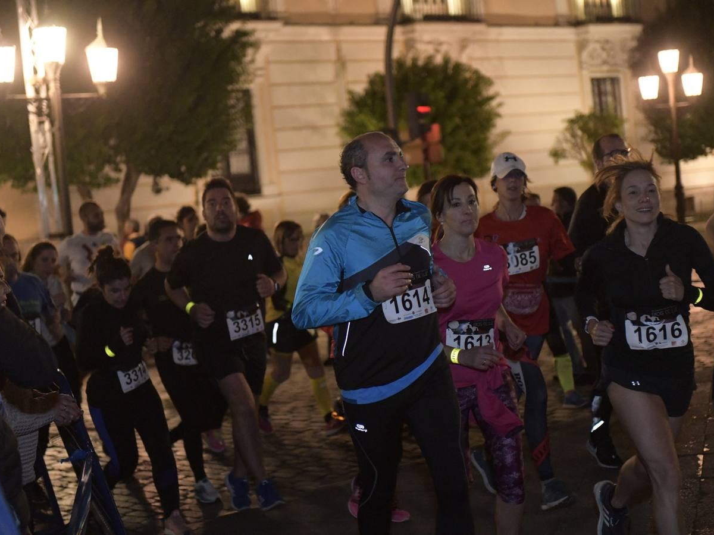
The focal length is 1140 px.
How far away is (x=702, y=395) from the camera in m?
8.75

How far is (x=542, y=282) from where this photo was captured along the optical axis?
7638 millimetres

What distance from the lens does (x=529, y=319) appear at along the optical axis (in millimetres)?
7529

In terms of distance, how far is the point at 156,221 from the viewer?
8.69m

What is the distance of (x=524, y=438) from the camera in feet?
26.9

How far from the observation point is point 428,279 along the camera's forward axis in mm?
4843

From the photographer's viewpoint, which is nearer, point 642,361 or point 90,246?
point 642,361

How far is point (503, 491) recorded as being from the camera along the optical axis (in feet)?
17.0

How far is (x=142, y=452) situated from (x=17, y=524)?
19.8 ft

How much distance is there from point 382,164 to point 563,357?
4.96 meters

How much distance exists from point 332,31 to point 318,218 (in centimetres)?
1366

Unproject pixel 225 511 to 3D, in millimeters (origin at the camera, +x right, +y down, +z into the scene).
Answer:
(-815, 1511, 7045)

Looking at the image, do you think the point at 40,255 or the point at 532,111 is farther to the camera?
the point at 532,111

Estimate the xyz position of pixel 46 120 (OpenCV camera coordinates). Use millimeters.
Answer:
(-4261, -2022, 15642)

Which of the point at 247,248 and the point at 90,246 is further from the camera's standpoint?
the point at 90,246

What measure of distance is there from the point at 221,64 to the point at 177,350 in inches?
637

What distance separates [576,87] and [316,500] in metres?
29.2

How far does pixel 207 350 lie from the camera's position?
23.0ft

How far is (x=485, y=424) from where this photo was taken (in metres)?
5.34

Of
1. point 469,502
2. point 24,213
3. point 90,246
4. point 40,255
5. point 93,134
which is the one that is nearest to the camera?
point 469,502

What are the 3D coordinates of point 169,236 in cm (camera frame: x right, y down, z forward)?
(-130, -21, 793)

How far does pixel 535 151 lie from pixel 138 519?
27.7 meters

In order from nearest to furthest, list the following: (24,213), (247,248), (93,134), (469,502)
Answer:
(469,502), (247,248), (93,134), (24,213)
